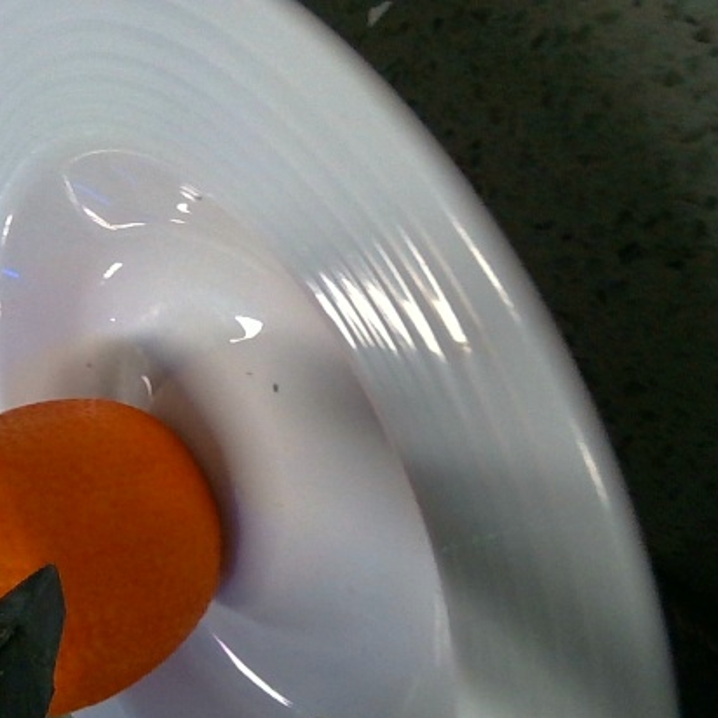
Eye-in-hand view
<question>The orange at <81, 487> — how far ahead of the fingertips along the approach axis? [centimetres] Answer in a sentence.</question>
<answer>The axial distance from the jaws to the orange at <81, 487> is 4 cm.</answer>
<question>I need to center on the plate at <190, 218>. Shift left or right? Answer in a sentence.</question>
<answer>To bring the tool in line with the plate at <190, 218>, nudge it left.</answer>
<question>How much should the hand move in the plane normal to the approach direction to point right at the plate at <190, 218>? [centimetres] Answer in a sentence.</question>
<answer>Aligning the claw with the plate at <190, 218> in the end effector's frame takes 2 cm left and 4 cm up.</answer>
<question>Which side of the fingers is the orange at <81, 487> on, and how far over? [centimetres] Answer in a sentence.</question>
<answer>The arm's lateral step to align the jaws with the orange at <81, 487> is 5 cm left.</answer>
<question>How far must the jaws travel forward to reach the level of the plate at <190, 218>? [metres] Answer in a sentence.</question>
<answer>Along the tool axis, the plate at <190, 218> sits beyond the tool tip by 0.05 m.</answer>
